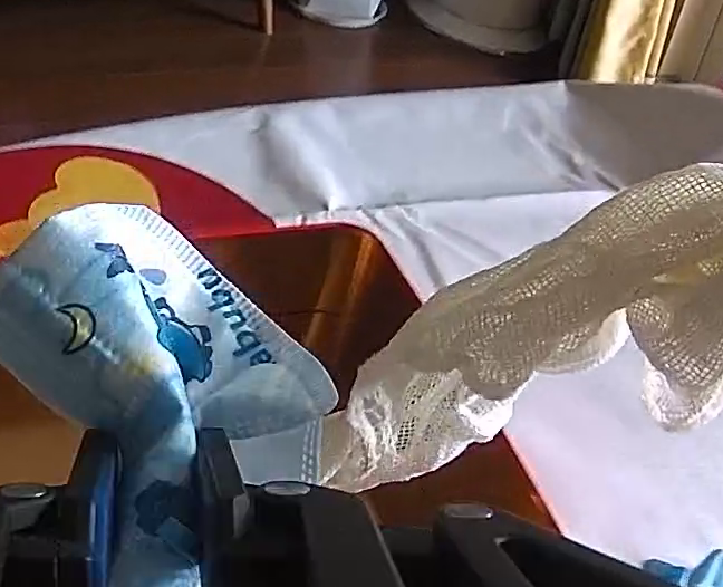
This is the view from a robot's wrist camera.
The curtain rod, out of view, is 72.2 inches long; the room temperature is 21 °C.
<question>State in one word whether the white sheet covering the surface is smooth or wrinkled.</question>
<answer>Wrinkled</answer>
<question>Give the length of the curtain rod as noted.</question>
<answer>72.2 inches</answer>
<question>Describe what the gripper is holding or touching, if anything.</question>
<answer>The gripper is holding a light blue printed item that looks like a face mask.</answer>
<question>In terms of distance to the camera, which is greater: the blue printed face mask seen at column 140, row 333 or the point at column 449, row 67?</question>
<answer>the point at column 449, row 67</answer>
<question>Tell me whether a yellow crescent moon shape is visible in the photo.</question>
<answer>Yes, it is.</answer>
